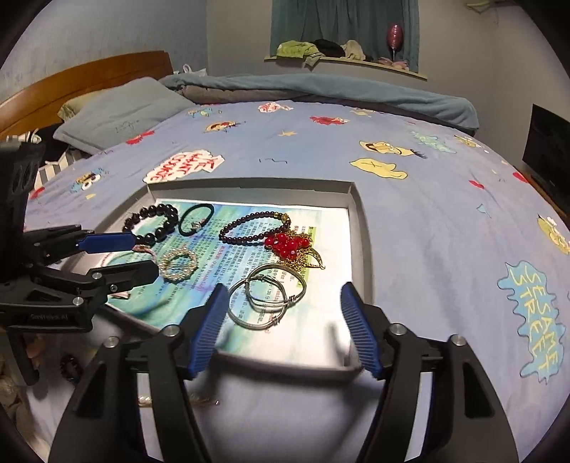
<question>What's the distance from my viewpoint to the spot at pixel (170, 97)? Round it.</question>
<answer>Around 90 cm.</answer>
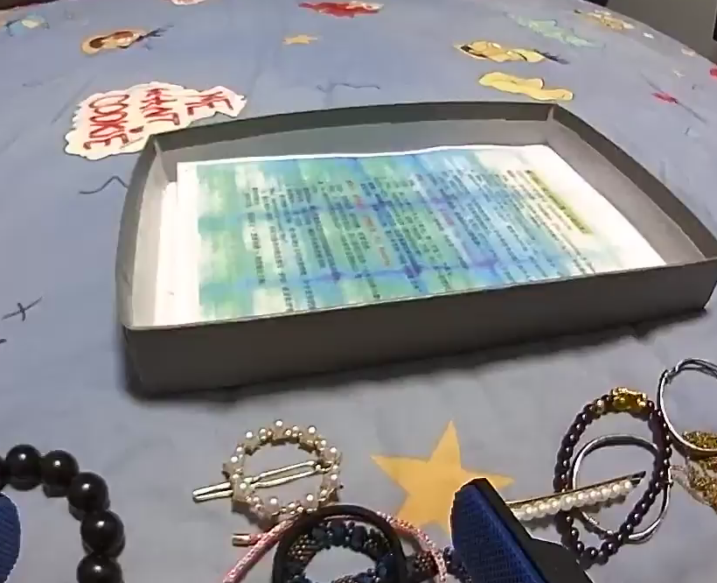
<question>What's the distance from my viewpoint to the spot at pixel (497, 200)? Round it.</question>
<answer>Around 32 cm.</answer>
